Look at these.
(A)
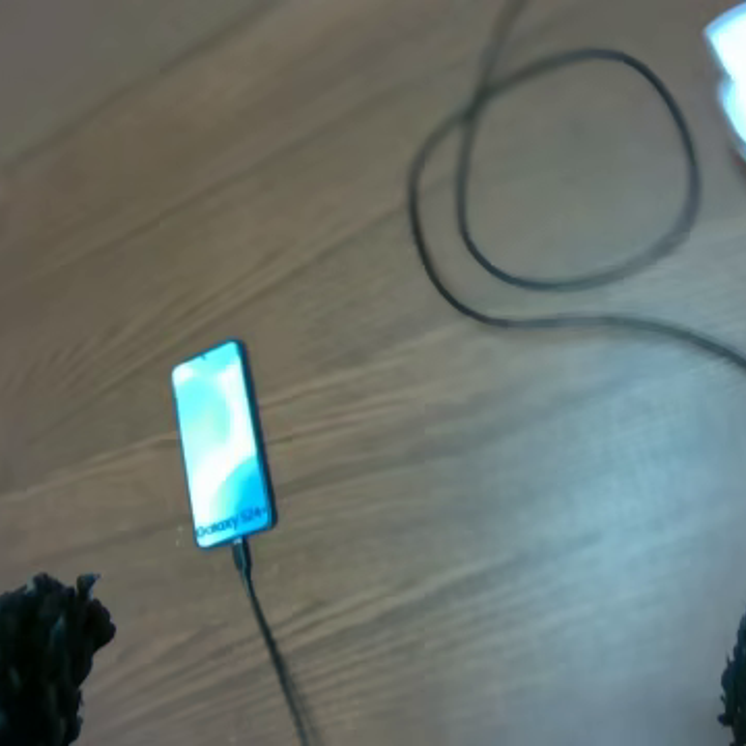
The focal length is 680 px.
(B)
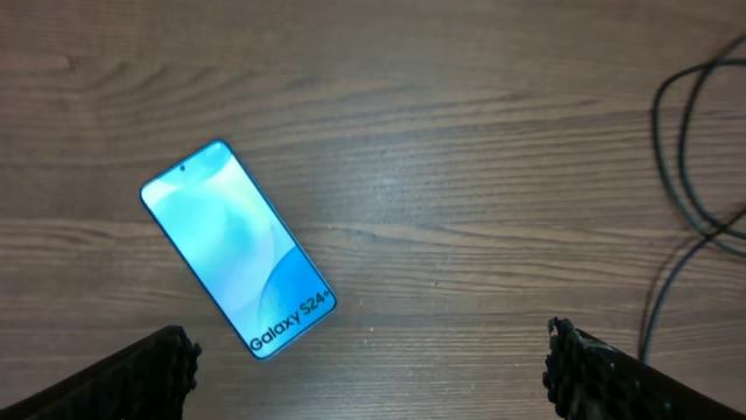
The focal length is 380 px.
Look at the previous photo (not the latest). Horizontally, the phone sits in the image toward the left.
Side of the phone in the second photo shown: left.
